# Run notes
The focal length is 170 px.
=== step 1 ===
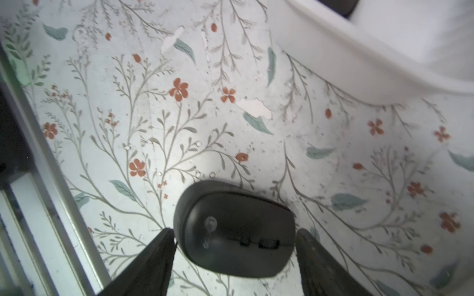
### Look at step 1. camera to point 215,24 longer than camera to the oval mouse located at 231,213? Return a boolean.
True

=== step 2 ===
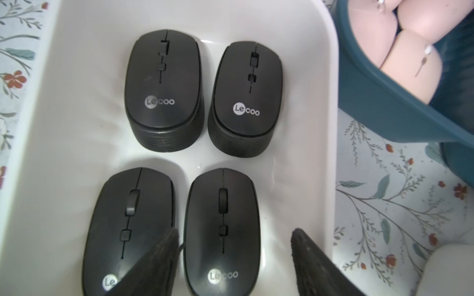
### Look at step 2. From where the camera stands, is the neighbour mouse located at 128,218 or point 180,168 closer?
It looks like the neighbour mouse located at 128,218 is nearer.

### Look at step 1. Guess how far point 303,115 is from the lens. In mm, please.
That's 149 mm.

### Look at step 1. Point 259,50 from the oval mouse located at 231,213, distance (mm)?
That's roughly 135 mm.

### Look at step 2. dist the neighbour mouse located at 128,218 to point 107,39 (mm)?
Close to 118 mm.

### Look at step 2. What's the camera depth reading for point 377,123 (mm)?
I'd estimate 155 mm.

